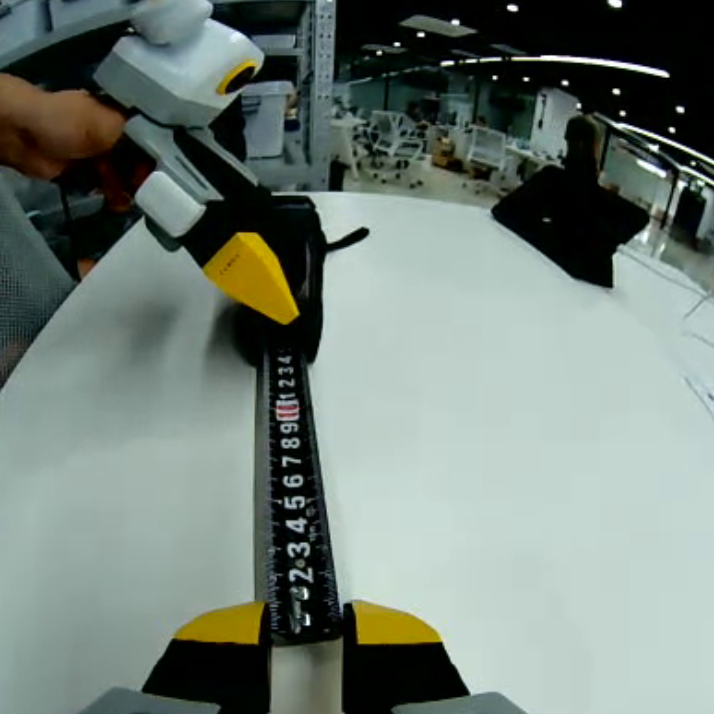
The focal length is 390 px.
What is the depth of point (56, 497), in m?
0.156
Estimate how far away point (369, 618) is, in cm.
9.1
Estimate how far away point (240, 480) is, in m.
0.170
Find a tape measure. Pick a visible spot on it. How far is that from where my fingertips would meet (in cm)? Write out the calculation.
Where the fingertips would meet: pixel (320, 589), depth ≈ 12.5 cm
Tape measure: pixel (297, 591), depth ≈ 11.5 cm
Ahead = object depth − fingertip depth = 11.5 − 12.5 = -1.0 cm
Right of the fingertips ≈ -0.8 cm
Down from the fingertips ≈ -0.4 cm
Total distance = √(ahead² + right² + down²) = √((-1.0)² + (-0.8)² + (-0.4)²) = 1.3 cm
